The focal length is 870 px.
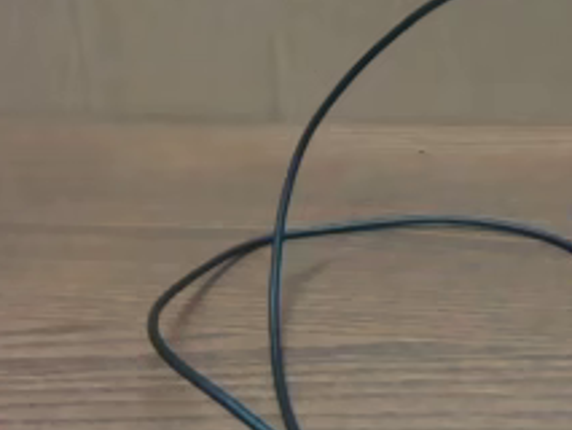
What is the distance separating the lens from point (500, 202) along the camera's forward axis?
51.5 centimetres

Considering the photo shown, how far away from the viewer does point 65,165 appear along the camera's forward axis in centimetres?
62.0

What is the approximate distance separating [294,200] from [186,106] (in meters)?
0.167

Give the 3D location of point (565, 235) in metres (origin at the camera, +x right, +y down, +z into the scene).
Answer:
(0.157, 0.012, 0.473)

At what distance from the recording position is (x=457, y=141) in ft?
1.949

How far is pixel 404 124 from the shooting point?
63.0 cm

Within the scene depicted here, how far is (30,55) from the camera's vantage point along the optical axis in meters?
0.686

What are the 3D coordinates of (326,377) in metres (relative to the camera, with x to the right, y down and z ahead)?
(0.020, 0.072, 0.394)

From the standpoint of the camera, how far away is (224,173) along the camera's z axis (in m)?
0.585

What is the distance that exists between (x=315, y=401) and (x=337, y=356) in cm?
3.2

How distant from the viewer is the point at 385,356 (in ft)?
1.320

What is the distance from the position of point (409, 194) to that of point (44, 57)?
0.314 m

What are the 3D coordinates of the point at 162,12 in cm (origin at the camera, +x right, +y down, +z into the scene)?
(-8.6, -14.6, 64.0)

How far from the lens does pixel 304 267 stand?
47.5 centimetres

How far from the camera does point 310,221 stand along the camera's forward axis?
1.701 ft

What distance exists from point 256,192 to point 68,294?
13.5 cm

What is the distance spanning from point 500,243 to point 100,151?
298 mm

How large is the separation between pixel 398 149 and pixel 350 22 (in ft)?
0.316
